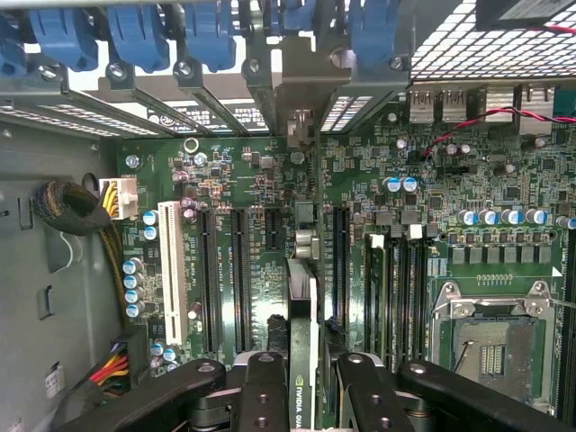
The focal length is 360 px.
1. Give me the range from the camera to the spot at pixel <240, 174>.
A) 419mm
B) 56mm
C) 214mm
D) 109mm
C
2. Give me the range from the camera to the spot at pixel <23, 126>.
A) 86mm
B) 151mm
B
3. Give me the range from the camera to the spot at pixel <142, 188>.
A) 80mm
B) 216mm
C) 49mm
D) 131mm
B
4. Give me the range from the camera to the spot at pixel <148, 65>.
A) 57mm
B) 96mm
B
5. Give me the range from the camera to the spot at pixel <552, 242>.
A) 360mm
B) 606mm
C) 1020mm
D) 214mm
D
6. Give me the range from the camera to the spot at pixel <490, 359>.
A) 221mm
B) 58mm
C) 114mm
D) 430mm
A
